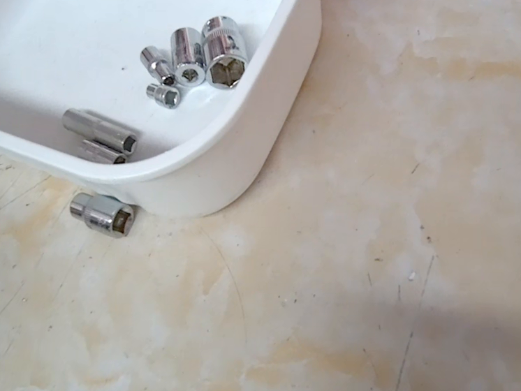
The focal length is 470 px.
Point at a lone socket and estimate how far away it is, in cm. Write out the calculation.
Location: (105, 213)
Edges: (71, 202), (131, 223)
Size in pixels = sqrt((131 - 71)**2 + (223 - 202)**2) = 64 px
True size ~ 3.3 cm
Depth = focal length * true size / size in pixels = 470 * 3.3 / 64 = 24.2 cm
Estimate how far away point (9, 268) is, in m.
0.25
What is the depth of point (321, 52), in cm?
25.6
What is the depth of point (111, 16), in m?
0.30
